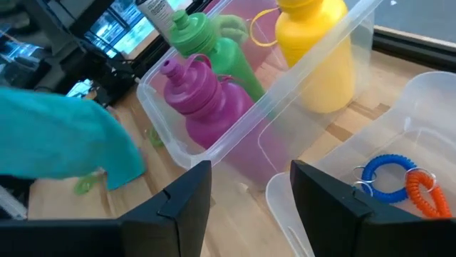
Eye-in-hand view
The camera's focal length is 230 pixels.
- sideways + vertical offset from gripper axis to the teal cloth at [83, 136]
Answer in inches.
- 9.7in left, 3.2in down
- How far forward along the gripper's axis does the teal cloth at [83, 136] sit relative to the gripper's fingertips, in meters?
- 0.239m
